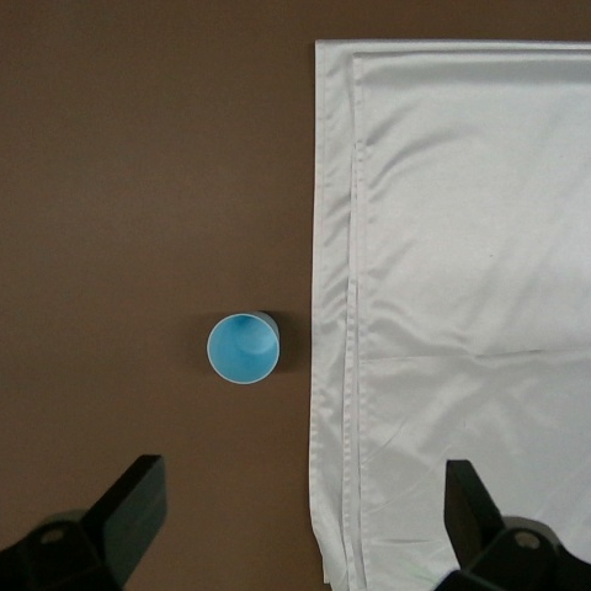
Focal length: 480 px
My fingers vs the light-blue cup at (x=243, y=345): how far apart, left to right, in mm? About 105 mm to the left, I think.
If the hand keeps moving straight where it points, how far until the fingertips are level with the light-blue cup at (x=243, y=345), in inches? 16.7 in forward.
